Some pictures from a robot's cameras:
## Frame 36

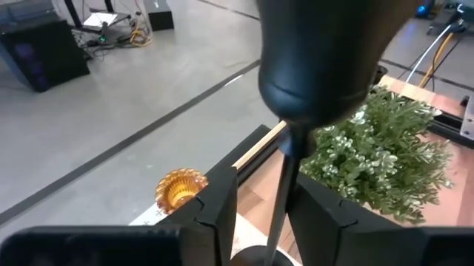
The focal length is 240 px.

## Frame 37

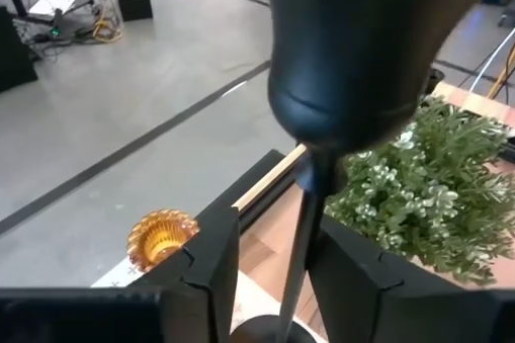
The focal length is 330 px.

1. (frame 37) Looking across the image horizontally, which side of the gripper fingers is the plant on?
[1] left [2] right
2
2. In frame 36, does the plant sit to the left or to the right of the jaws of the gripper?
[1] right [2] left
1
